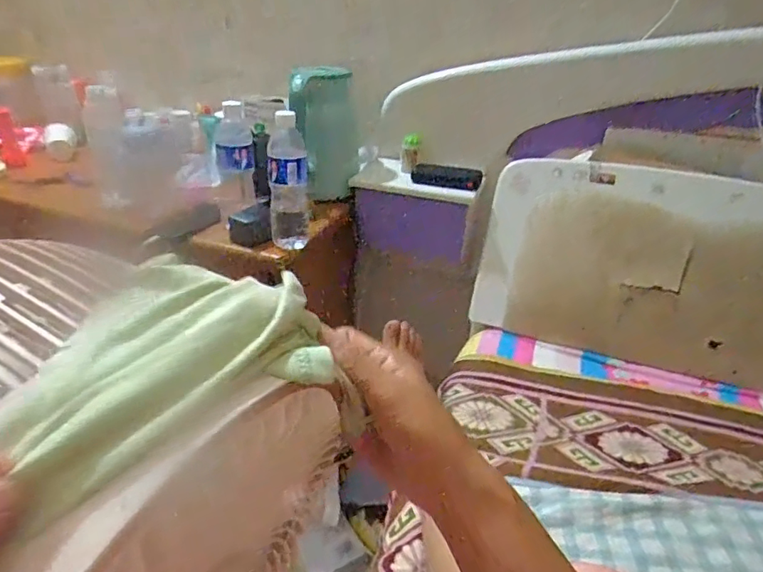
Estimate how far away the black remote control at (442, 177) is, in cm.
103.8
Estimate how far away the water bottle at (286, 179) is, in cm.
85.9
